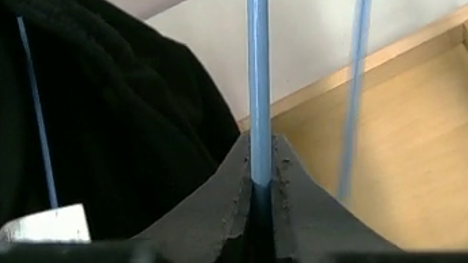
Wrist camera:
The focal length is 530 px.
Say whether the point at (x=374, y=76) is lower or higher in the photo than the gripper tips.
higher
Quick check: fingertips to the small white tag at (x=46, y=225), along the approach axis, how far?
2 centimetres
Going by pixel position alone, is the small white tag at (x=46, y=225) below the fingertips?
yes
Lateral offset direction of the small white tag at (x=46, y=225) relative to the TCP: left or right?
left
